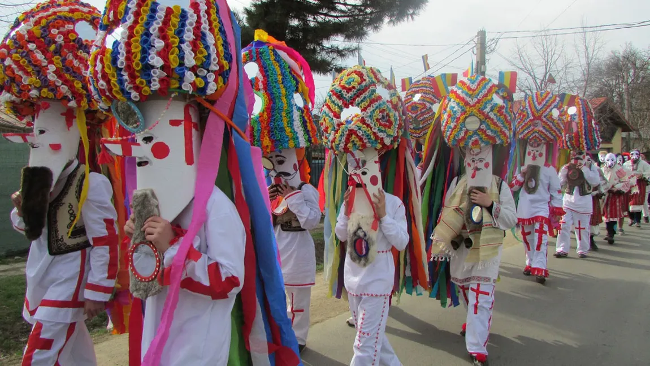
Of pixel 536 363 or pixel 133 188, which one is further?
pixel 536 363

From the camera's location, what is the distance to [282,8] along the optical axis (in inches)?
325

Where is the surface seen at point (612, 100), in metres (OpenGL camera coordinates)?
(18.97, 5.44, -29.28)

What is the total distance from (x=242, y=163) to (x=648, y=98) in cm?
3409

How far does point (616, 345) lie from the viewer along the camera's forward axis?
423 cm

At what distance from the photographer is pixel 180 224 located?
6.57 feet

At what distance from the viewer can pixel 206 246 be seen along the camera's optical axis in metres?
1.97

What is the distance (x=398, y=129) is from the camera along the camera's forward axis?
3.47m

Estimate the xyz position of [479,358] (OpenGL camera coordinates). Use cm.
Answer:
(129, -147, -372)

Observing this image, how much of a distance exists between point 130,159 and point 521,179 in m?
5.78

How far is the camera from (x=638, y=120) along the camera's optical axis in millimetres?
29125

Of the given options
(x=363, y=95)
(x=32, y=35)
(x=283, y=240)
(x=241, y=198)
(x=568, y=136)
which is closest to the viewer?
(x=241, y=198)

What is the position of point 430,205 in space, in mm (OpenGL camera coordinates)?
(1108, -232, -4672)

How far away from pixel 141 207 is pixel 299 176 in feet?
7.55

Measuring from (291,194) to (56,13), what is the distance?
2088 mm

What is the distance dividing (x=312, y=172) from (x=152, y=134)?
31.0 feet

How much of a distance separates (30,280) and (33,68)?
128 centimetres

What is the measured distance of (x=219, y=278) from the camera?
6.01 feet

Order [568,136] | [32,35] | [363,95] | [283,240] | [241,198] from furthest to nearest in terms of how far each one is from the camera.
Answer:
[568,136], [283,240], [363,95], [32,35], [241,198]

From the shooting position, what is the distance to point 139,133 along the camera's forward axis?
1909 millimetres

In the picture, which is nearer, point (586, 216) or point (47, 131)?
point (47, 131)

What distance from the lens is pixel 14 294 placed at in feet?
16.3

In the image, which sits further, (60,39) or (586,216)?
(586,216)
